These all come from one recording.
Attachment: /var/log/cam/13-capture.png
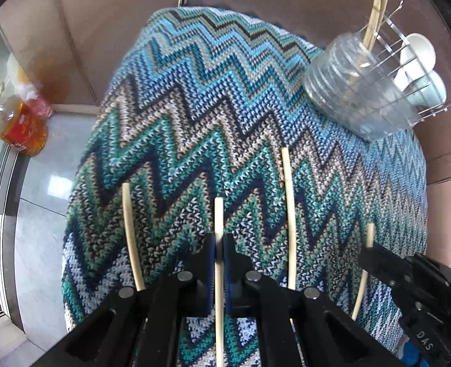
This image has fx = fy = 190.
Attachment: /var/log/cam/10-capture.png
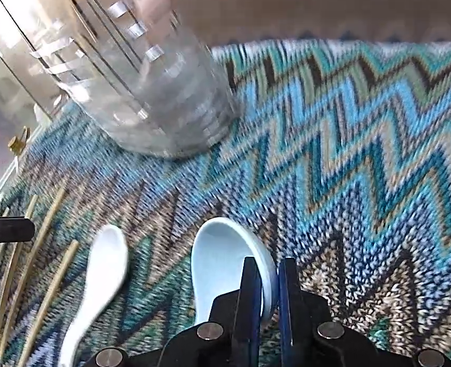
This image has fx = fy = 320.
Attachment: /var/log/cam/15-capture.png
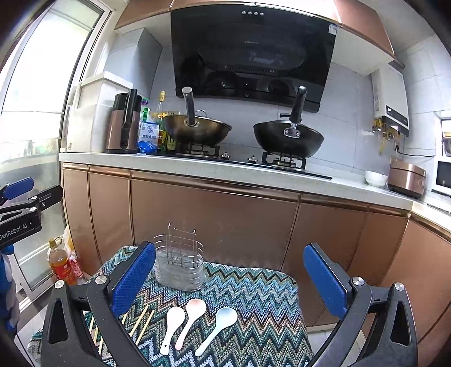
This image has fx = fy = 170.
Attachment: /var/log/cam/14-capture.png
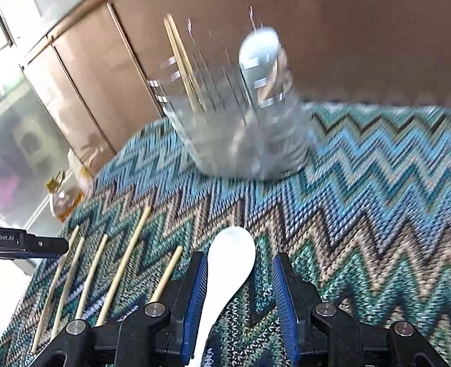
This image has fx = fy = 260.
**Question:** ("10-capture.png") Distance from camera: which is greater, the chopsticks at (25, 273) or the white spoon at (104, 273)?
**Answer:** The chopsticks lies farther out.

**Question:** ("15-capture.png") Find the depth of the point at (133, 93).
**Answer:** That's 19.9 inches.

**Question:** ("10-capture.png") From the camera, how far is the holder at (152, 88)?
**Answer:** Estimated at 8.3 inches.

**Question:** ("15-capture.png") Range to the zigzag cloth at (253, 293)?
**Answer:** 17.0 inches, roughly.

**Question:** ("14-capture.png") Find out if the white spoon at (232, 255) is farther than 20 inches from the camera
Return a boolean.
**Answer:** false

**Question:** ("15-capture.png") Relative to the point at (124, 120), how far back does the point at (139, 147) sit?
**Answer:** 7.5 inches.

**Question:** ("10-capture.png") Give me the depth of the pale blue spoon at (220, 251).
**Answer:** It's about 6.1 inches away.

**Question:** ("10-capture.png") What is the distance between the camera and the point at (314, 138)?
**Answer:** 8.8 inches or so.

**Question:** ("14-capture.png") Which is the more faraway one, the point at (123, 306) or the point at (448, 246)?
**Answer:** the point at (123, 306)

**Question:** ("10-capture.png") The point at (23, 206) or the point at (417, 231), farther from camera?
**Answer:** My answer is the point at (23, 206).

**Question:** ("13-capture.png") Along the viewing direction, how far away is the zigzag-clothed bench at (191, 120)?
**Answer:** That's 5.4 inches.

